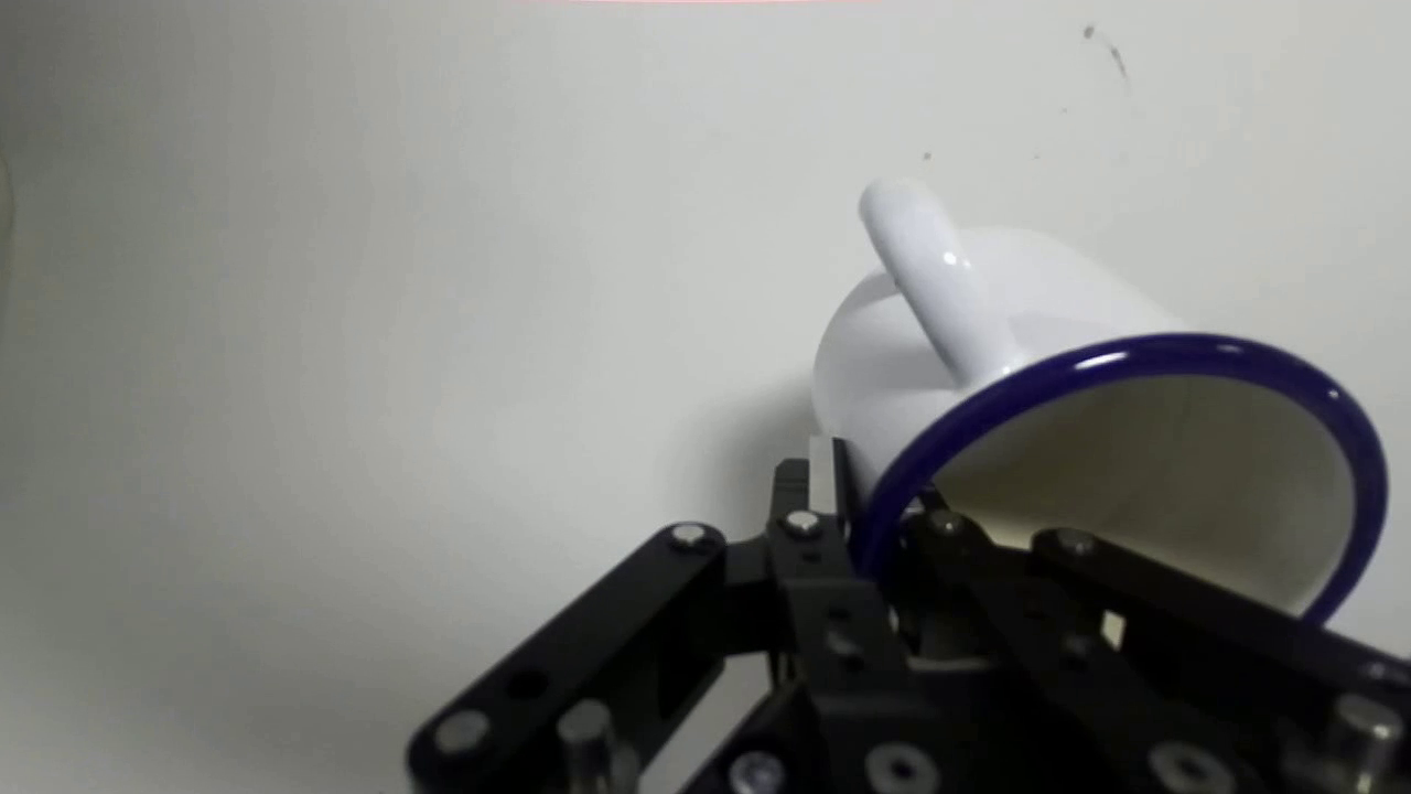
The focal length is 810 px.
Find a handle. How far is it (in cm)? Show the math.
Location: (937, 276)
Edge pixels: (904, 298), (969, 262)
Apparent size = √((969 − 904)² + (298 − 262)²) = 74 px
Physical size ≈ 1.3 cm
Depth = focal length × physical size / apparent size = 810 × 1.3 / 74 = 14.2 cm
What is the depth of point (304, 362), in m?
0.283
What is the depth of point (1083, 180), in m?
0.254
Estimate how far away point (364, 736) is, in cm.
38.0
